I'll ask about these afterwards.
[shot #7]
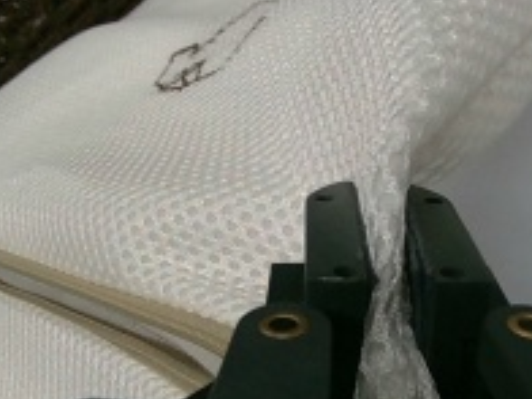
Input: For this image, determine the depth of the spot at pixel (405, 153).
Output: Roughly 0.122 m
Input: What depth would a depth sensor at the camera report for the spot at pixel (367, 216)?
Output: Roughly 0.101 m
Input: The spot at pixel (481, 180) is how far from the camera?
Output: Roughly 0.175 m
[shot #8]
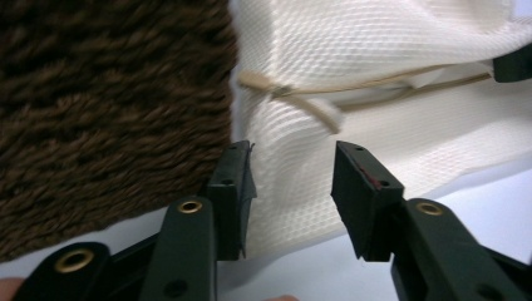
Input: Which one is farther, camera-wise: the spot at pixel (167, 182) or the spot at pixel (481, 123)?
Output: The spot at pixel (481, 123)
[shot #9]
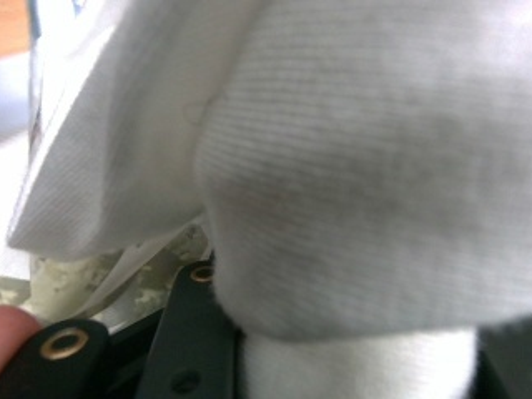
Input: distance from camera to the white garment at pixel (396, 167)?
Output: Roughly 0.055 m
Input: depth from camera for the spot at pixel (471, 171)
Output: Roughly 0.053 m
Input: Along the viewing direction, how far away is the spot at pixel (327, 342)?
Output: Roughly 0.062 m
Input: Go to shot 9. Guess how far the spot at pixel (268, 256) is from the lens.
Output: Roughly 0.067 m
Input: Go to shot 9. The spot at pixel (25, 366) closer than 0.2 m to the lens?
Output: Yep
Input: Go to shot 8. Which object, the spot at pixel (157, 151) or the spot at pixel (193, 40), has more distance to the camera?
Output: The spot at pixel (157, 151)
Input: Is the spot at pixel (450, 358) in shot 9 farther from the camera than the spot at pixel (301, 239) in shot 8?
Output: Nope
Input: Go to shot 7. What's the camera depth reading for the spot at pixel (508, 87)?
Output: Roughly 0.151 m
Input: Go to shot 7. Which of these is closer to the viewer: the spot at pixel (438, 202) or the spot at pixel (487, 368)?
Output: The spot at pixel (487, 368)
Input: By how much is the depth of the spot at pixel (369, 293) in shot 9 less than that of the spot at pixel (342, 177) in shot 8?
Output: 0.033 m
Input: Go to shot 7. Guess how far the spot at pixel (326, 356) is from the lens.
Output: Roughly 0.066 m
